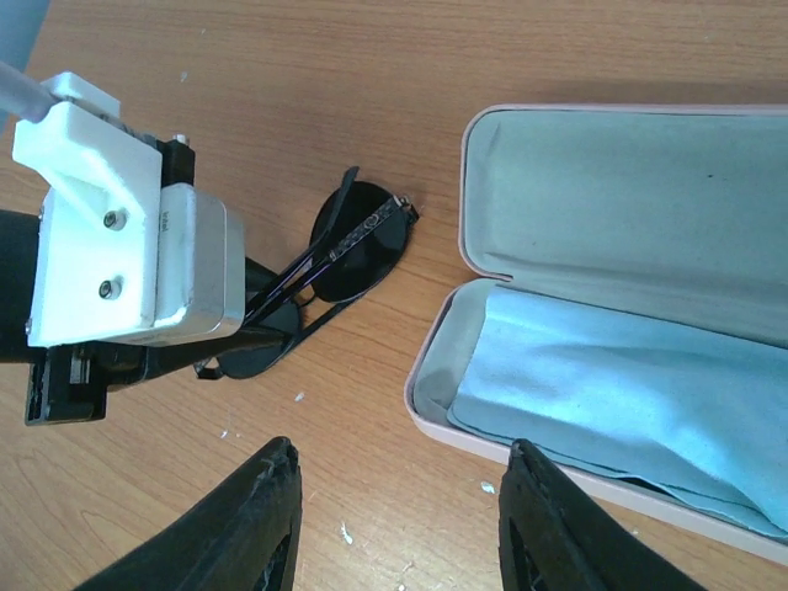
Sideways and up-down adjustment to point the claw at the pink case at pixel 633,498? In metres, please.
Right: 0.070 m, down: 0.047 m
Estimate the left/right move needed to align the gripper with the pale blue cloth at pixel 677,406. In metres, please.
Right: 0.089 m
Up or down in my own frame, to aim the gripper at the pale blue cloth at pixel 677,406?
Down
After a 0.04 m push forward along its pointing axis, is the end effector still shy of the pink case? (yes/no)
No
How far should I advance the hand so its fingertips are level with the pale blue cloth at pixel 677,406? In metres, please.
Roughly 0.050 m
